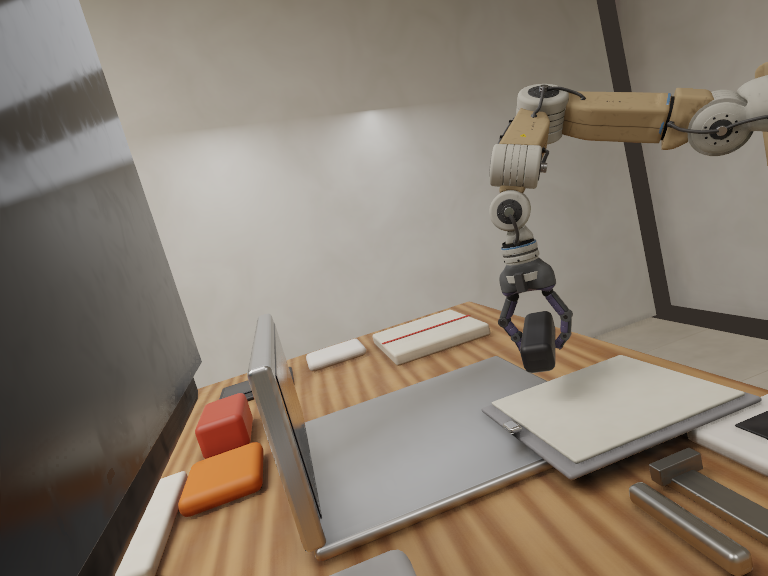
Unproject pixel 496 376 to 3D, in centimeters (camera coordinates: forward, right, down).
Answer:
(100.9, 23.1, 18.2)

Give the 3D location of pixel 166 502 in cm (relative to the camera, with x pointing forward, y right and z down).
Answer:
(84.0, -37.2, 36.7)

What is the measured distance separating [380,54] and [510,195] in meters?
2.36

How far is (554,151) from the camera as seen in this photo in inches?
122.30

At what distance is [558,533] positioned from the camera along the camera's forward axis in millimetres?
559

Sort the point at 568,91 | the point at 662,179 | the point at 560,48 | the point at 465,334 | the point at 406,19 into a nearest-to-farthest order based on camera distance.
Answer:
the point at 568,91, the point at 465,334, the point at 406,19, the point at 560,48, the point at 662,179

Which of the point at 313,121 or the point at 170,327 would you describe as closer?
the point at 170,327

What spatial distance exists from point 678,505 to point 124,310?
564 millimetres

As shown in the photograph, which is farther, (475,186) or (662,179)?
(662,179)

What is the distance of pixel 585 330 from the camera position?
10.738 feet

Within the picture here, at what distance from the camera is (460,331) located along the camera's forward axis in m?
1.34

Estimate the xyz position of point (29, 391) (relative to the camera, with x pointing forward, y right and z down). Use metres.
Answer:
(0.191, -0.137, 0.040)

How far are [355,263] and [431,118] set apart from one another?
0.97m

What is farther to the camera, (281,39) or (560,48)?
(560,48)

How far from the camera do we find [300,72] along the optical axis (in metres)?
2.72

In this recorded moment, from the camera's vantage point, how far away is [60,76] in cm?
34.2

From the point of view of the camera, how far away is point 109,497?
0.749 feet

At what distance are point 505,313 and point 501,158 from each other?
0.27 m

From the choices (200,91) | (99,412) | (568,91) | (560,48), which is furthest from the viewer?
(560,48)

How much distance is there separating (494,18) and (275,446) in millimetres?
3068

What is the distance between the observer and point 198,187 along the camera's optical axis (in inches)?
104.71

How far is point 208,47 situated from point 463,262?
1.86 meters

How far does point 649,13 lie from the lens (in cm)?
297.5
